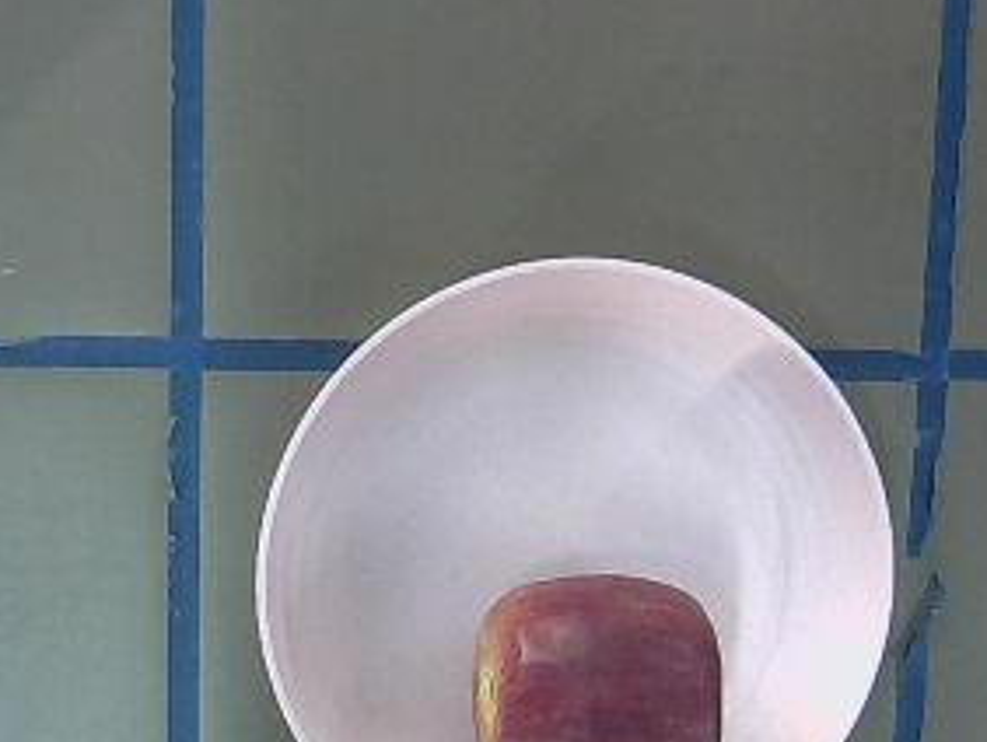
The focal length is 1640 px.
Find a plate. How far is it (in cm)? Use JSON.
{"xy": [414, 446], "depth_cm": 50.6}
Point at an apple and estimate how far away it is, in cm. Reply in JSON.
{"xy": [596, 694], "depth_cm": 44.7}
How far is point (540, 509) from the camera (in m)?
0.514
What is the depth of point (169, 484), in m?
0.508
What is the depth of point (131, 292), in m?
0.500
